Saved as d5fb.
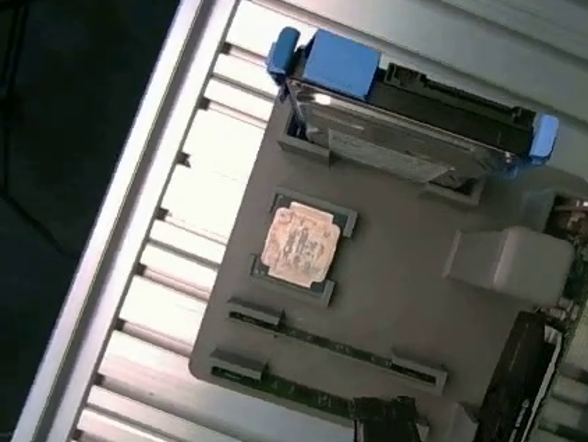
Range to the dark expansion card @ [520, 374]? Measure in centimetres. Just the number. 28.7
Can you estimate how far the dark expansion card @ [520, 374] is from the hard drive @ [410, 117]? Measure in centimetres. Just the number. 16.4
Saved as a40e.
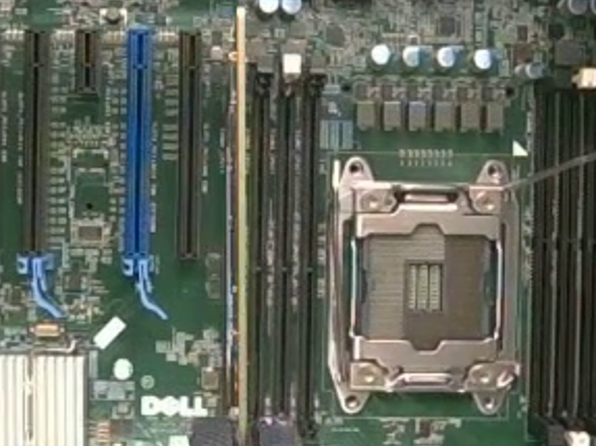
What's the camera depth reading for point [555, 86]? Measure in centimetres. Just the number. 33.4
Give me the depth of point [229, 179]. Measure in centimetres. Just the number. 32.5
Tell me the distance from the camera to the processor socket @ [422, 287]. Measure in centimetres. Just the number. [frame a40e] 34.0
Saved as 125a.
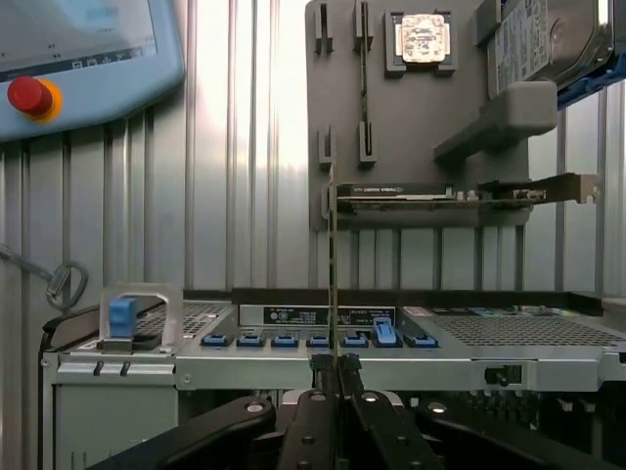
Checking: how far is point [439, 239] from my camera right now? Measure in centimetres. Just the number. 37.1
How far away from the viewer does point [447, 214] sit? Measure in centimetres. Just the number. 36.6
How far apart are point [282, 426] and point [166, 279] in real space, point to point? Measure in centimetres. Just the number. 29.7
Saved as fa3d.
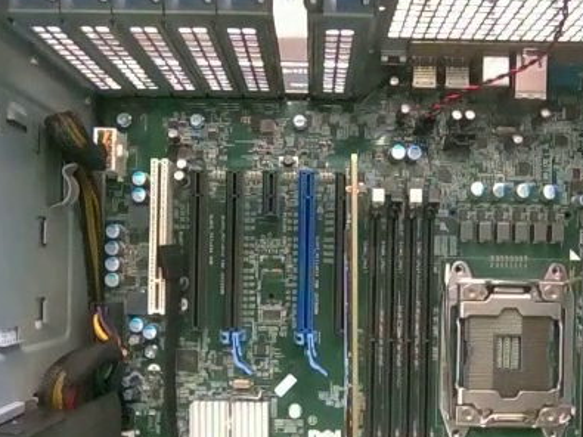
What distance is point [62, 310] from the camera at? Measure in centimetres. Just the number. 29.9
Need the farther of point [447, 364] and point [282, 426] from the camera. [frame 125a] point [447, 364]
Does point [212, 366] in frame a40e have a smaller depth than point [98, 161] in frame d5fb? Yep
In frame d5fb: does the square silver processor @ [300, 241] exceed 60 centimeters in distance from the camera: Nope
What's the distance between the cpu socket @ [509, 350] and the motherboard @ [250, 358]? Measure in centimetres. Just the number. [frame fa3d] 14.8
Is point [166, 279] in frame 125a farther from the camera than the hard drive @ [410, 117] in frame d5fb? Yep
